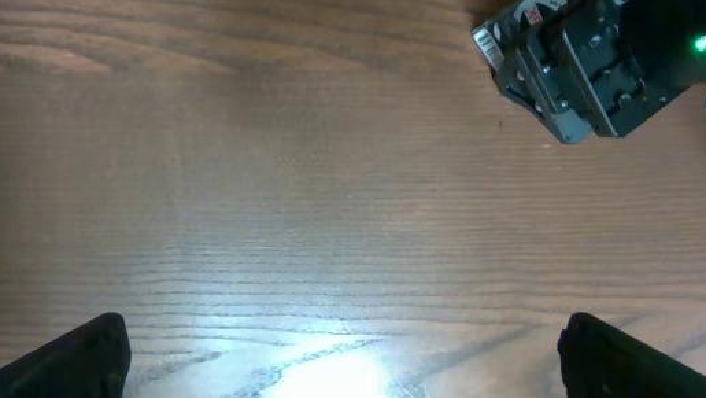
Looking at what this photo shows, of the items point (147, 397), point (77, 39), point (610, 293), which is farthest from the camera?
point (610, 293)

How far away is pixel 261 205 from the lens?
29.0cm

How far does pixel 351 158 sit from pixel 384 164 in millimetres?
23

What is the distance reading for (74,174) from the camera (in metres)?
0.272

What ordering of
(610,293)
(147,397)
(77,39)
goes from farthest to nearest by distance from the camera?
1. (610,293)
2. (147,397)
3. (77,39)

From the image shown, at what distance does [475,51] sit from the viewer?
0.999 ft

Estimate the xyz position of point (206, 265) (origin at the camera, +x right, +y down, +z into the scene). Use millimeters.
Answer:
(-95, 43, 288)

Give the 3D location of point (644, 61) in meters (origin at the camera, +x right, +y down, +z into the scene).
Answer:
(0.135, -0.064, 0.206)

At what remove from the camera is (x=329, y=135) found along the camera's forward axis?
11.56 inches

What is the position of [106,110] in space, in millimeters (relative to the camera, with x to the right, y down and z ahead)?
(-155, -55, 272)

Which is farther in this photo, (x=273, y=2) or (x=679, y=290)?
(x=679, y=290)

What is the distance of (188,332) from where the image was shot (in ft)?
0.949

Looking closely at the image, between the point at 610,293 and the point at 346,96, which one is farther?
the point at 610,293

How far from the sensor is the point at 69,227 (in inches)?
10.76

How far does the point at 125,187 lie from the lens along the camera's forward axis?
27.7 cm

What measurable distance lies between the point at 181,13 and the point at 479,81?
20.2 centimetres

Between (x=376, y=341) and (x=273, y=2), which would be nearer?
(x=273, y=2)

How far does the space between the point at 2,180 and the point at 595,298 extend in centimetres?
40.8

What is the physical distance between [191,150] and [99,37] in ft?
0.292

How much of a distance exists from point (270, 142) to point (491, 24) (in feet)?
0.545

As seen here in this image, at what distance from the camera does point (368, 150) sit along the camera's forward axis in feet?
0.978

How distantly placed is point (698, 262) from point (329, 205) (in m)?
0.285

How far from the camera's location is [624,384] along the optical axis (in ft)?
0.244
